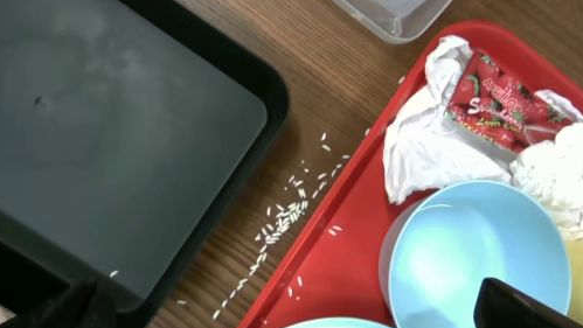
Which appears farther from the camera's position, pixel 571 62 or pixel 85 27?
pixel 571 62

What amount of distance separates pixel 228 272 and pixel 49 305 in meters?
0.181

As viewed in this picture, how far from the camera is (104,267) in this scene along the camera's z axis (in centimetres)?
23.7

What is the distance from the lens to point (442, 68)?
10.33 inches

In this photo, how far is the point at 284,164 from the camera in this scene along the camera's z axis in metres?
0.262

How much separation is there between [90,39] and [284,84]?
0.438 ft

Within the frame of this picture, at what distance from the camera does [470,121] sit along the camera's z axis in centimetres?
26.0

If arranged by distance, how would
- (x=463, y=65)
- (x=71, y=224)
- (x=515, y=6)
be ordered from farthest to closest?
(x=515, y=6), (x=463, y=65), (x=71, y=224)

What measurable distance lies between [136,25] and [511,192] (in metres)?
0.262

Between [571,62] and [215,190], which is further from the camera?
[571,62]

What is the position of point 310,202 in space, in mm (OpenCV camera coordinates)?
(13, 27, 262)

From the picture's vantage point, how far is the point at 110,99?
244 mm

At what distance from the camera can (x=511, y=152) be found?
0.864 feet

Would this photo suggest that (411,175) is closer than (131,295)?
No

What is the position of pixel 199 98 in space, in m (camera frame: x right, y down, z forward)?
(-0.061, -0.043, 0.252)

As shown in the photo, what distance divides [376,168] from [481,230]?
0.089m

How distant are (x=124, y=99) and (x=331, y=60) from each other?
0.143 meters

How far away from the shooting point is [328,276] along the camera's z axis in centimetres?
25.7

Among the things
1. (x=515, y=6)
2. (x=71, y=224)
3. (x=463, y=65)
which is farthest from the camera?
(x=515, y=6)

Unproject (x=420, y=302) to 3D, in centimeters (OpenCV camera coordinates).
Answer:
(8.9, 9.7, 26.1)

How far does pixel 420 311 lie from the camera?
0.261 meters

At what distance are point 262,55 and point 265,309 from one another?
0.171m

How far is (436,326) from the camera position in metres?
0.259
